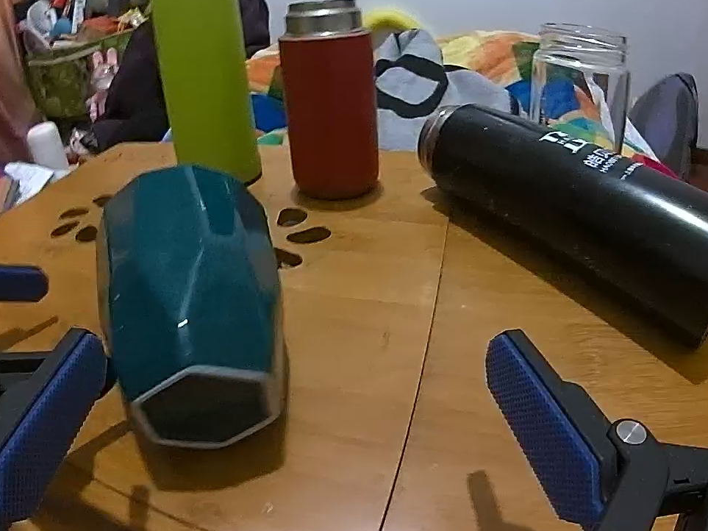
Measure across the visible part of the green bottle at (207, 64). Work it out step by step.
Actual span ≈ 6.1 cm
Opposite edges: (160, 71), (244, 59)
Span in the image = sqrt((244 - 160)^2 + (71 - 59)^2) = 85 px
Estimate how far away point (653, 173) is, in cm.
16.0
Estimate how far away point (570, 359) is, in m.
0.16
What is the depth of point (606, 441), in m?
0.06
